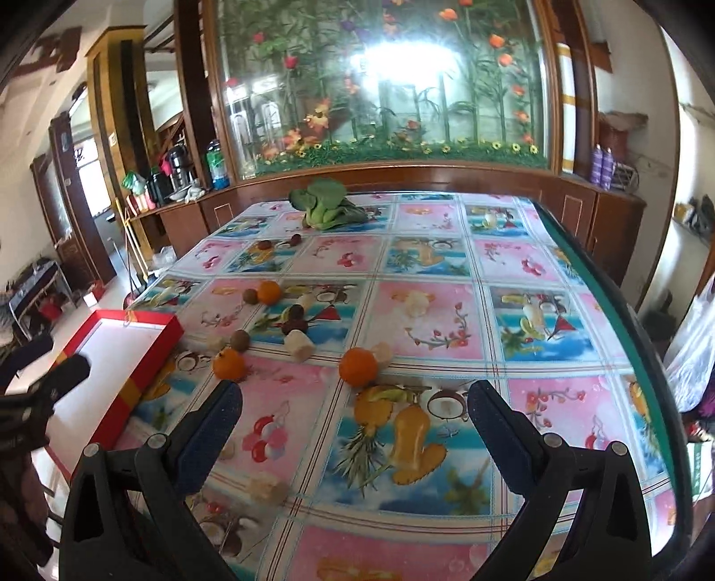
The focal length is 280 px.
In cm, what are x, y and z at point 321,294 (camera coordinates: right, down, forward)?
(-4.3, -1.1, 35.7)

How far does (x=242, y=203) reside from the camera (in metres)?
1.448

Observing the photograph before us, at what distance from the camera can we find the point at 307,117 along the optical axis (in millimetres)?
1151

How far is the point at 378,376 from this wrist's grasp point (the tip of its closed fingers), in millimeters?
121

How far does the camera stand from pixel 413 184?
3.981 feet

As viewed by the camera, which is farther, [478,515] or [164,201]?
[164,201]

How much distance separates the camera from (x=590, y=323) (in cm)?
24.4

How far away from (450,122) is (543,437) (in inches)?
56.18

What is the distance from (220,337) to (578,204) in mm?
1523

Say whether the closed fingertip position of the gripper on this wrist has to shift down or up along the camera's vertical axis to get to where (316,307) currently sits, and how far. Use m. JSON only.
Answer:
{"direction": "up", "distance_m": 0.031}

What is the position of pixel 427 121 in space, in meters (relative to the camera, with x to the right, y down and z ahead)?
(0.355, -0.876, 1.095)

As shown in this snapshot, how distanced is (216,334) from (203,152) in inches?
61.36

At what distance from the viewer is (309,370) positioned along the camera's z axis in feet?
0.849

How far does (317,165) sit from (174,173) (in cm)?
104.9

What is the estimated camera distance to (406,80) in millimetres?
980

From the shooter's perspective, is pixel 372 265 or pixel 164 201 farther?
pixel 164 201

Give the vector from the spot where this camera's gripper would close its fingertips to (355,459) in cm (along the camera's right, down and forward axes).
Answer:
(0.0, 8.0, 5.2)

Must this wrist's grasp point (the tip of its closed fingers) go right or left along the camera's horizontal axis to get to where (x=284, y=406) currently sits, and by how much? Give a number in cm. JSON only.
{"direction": "left", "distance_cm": 6.3}

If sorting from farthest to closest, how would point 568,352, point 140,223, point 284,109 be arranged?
point 140,223 > point 284,109 > point 568,352

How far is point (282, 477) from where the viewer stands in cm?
17.2

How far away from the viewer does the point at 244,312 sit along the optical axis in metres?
0.347

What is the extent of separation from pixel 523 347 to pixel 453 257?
0.194 m

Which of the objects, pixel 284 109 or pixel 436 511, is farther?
pixel 284 109

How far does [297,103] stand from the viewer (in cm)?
112.2

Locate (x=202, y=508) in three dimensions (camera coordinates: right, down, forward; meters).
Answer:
(-0.118, 0.160, 0.144)

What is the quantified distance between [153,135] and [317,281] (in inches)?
90.52

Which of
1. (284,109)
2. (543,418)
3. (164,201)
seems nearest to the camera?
(543,418)
